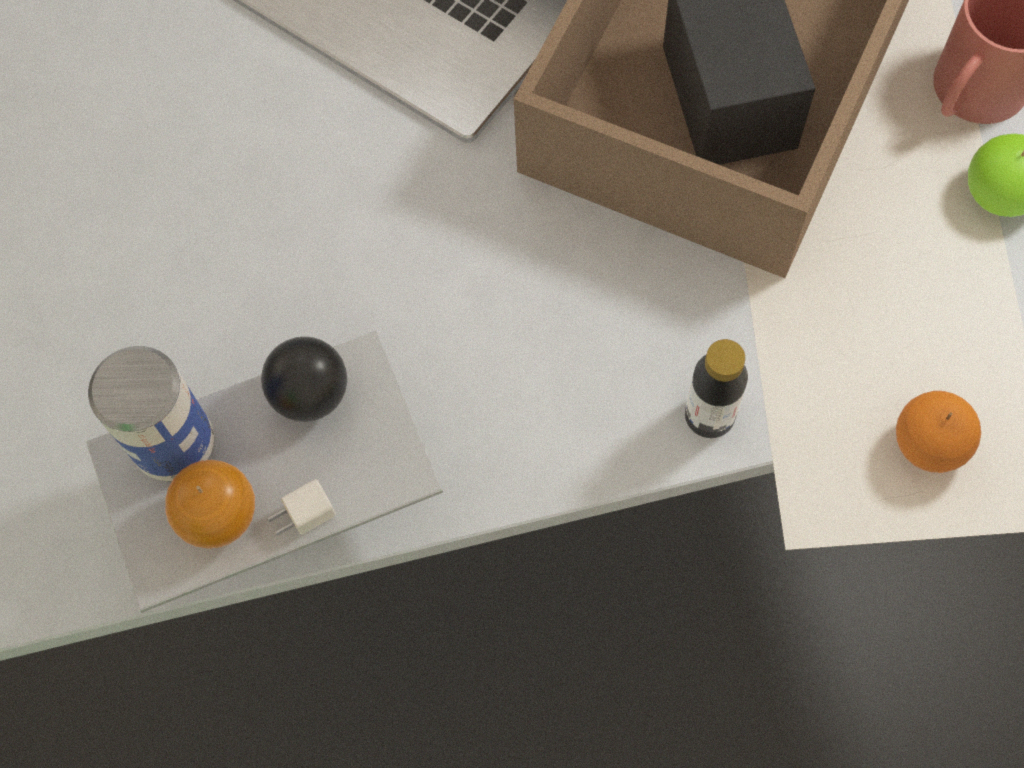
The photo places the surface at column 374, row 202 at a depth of 1.3 m.
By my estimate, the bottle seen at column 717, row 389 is 1.1 m from the camera.
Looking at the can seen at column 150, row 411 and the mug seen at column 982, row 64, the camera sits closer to the can.
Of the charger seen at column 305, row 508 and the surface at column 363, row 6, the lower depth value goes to the charger seen at column 305, row 508.
